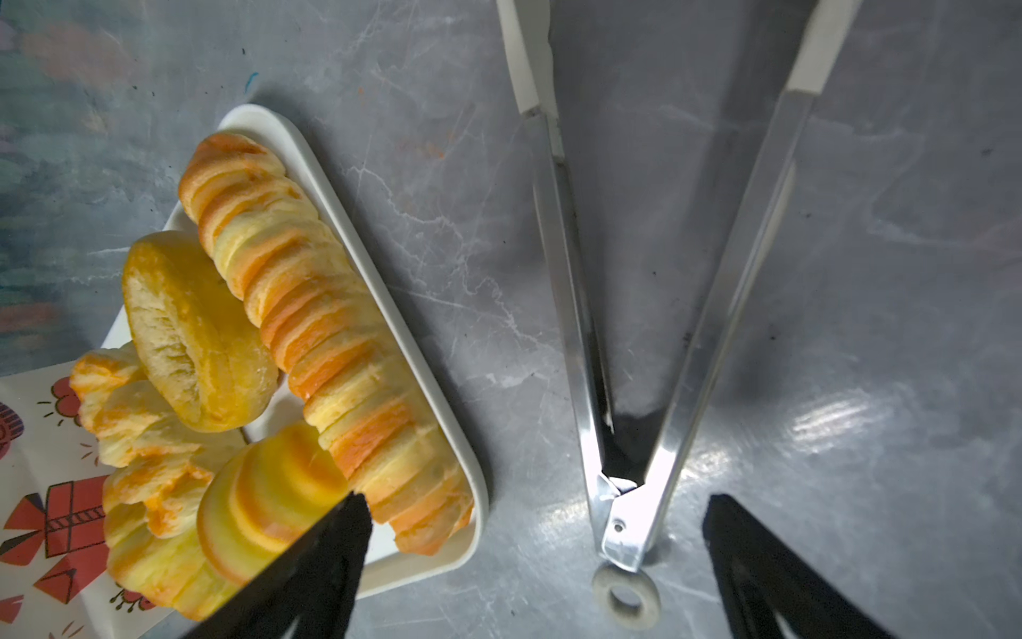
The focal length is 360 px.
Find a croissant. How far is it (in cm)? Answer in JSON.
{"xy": [278, 256], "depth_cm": 14.8}
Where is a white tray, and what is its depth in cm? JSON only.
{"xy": [392, 568], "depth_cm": 18.9}
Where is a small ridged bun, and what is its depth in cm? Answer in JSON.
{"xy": [207, 360], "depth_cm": 16.0}
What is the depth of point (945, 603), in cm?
10.4
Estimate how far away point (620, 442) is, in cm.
13.5
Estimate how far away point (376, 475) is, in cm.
14.2
